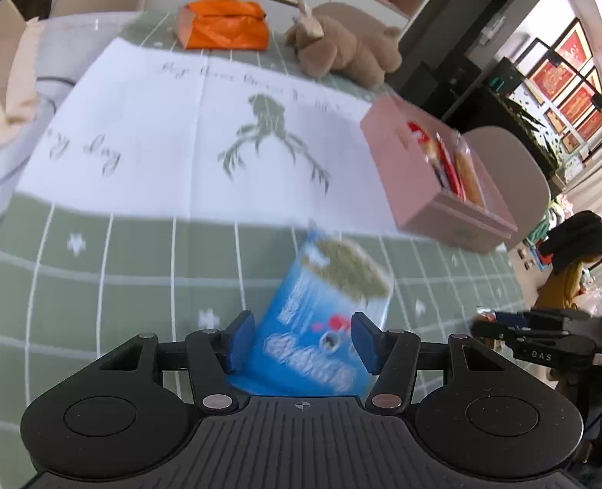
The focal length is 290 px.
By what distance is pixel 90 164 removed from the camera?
179 mm

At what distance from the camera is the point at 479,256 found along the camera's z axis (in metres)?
0.358

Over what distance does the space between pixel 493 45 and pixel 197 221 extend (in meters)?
2.547

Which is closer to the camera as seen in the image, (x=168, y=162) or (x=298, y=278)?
(x=298, y=278)

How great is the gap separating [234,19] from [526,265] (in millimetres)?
3117

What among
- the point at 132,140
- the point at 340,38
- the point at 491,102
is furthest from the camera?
the point at 491,102

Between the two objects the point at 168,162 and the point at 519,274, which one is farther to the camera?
the point at 519,274

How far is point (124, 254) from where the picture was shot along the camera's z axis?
0.537ft

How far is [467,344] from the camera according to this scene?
0.268 ft

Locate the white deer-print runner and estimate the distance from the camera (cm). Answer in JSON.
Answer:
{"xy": [178, 141], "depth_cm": 23.2}

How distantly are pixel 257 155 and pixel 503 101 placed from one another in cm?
226.0

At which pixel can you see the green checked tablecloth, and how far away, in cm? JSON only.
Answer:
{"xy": [108, 272], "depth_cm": 15.2}

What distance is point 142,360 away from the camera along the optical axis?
0.234ft

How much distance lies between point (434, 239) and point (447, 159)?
0.122 meters

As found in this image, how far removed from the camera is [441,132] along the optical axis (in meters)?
0.404

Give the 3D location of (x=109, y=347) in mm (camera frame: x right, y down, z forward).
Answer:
(-111, 59, 131)

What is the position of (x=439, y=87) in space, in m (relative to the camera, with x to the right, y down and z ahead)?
(1.062, -1.213, 1.781)

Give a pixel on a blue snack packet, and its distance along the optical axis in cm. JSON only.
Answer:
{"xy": [320, 314], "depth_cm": 18.4}

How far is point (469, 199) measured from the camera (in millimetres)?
358

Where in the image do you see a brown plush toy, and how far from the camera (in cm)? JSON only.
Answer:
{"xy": [347, 41], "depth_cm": 42.1}

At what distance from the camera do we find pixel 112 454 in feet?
0.118

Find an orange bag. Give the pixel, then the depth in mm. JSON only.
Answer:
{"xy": [223, 24], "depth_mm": 332}
